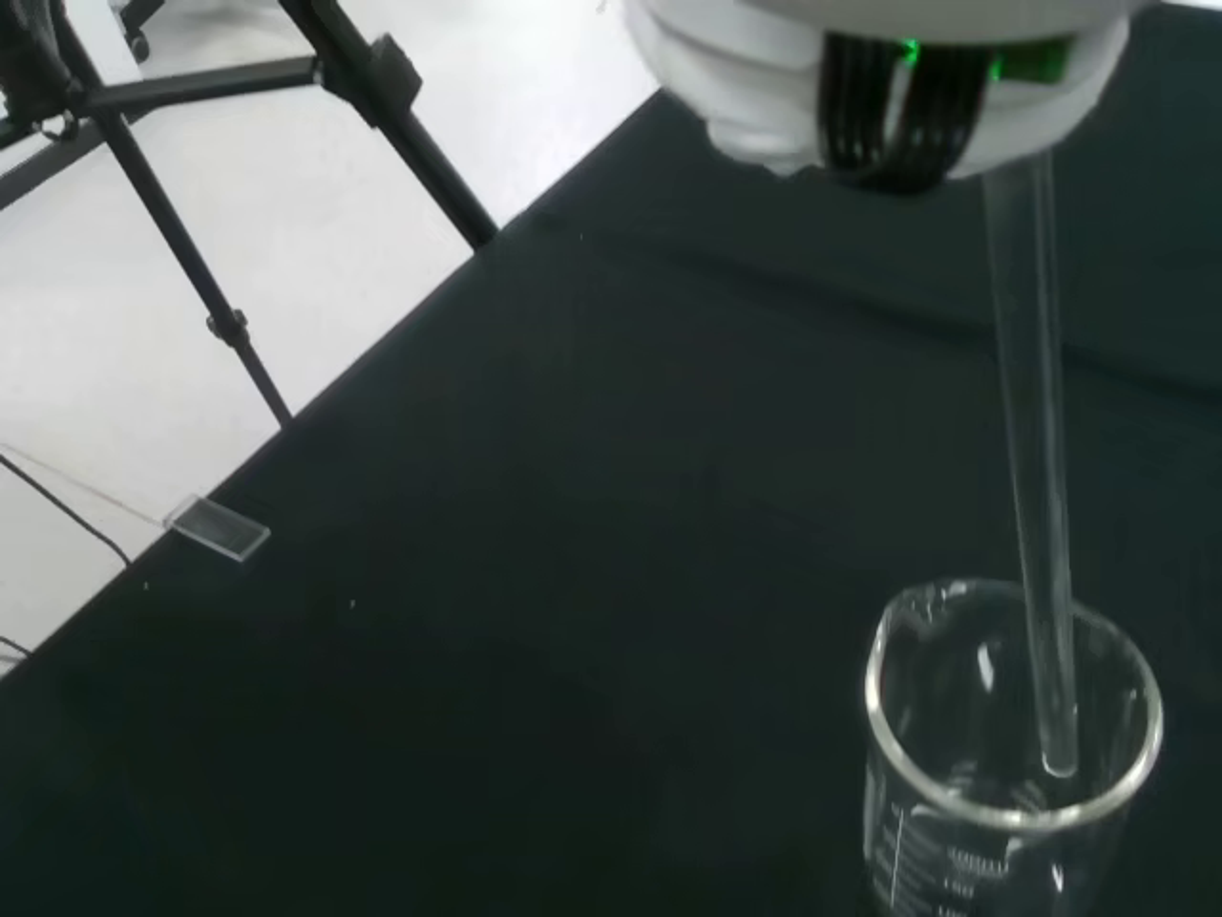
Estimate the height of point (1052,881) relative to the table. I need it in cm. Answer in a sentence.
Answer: Point (1052,881) is 6.0 cm above the table.
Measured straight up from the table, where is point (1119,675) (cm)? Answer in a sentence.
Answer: Point (1119,675) is 8.9 cm above the table.
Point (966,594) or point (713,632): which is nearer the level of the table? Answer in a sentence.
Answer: Of point (966,594) and point (713,632), point (713,632) is lower.
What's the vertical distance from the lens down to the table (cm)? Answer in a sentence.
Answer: The lens's height over the table is 34.5 cm.
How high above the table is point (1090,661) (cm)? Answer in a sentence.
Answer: Relative to the table, the height of point (1090,661) is 8.4 cm.
